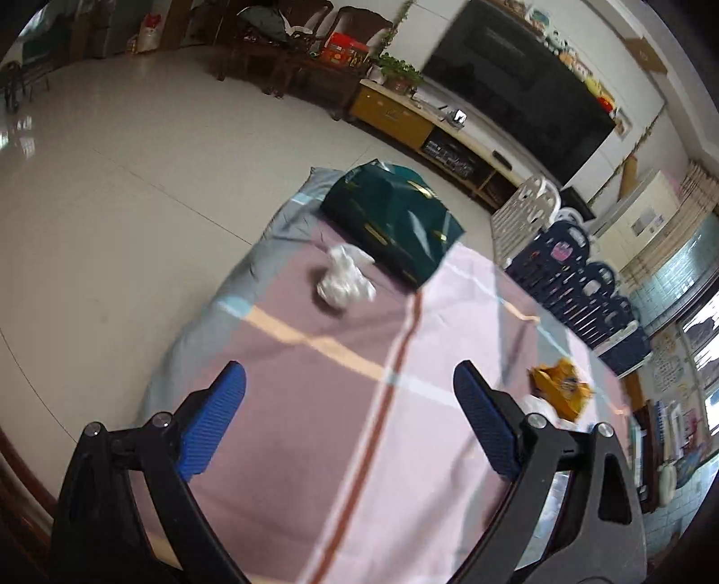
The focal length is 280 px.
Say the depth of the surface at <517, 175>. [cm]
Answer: Relative to the camera, the surface at <517, 175> sits at a depth of 191 centimeters.
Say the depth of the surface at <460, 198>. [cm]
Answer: Relative to the camera, the surface at <460, 198> sits at a depth of 195 centimeters.
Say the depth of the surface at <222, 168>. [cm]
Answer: Relative to the camera, the surface at <222, 168> sits at a depth of 110 centimeters.
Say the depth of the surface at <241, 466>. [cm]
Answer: Relative to the camera, the surface at <241, 466> sits at a depth of 15 centimeters.
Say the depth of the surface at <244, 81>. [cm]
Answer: Relative to the camera, the surface at <244, 81> sits at a depth of 184 centimeters.
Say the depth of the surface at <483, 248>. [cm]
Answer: Relative to the camera, the surface at <483, 248> sits at a depth of 164 centimeters.
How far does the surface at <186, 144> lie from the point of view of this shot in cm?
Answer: The depth of the surface at <186, 144> is 110 centimeters.
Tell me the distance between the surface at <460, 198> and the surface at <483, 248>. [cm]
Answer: The surface at <460, 198> and the surface at <483, 248> are 54 centimeters apart.
